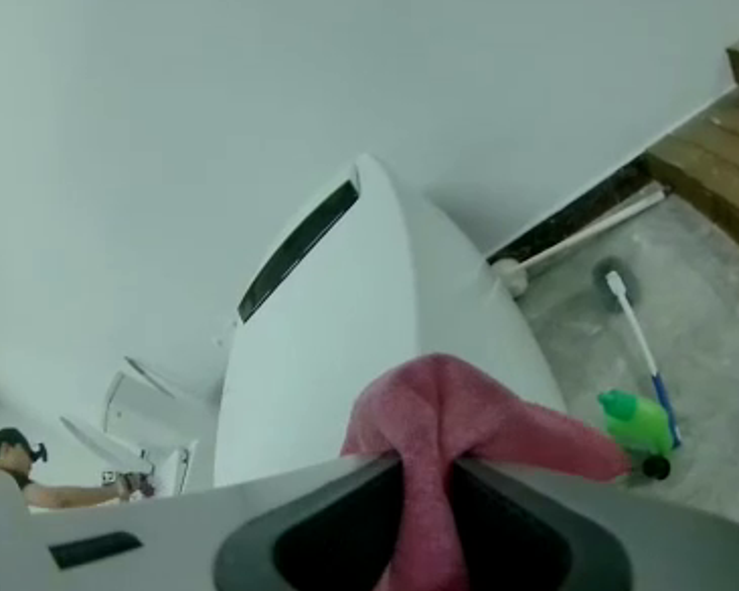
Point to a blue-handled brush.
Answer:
(636, 326)

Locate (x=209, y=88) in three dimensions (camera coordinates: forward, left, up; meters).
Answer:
(0.541, 0.338, 0.421)

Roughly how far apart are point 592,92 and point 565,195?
24.0cm

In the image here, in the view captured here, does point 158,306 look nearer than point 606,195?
No

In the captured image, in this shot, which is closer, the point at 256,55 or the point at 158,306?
the point at 256,55

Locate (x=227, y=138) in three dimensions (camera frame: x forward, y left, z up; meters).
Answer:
(0.612, 0.313, 0.337)

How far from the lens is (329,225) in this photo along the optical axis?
1.266ft

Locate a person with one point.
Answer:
[27,456]

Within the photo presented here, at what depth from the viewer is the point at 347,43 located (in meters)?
0.47

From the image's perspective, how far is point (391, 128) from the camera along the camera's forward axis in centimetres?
57.3

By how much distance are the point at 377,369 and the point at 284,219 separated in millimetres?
615

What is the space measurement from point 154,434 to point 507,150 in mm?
1334

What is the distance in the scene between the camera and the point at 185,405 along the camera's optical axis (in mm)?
977

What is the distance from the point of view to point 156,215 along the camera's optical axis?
29.54 inches

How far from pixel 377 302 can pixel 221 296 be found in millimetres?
829

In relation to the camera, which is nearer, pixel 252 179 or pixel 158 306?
pixel 252 179

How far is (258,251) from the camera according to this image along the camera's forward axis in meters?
0.81

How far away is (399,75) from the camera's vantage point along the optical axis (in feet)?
1.65

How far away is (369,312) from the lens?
0.24 m
